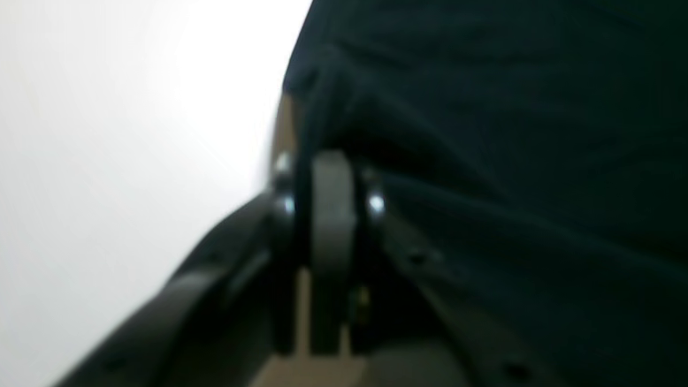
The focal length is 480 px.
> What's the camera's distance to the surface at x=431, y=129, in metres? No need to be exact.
I'd say 0.21 m.
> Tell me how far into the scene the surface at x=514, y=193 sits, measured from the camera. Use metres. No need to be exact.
Roughly 0.21 m.
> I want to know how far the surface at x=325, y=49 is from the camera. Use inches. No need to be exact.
Its depth is about 8 in.
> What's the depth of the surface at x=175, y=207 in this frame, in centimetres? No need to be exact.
The camera is 18 cm from the surface at x=175, y=207.
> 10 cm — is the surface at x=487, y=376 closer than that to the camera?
yes
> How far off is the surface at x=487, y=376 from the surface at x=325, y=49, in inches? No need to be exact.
Around 7 in, point to point.
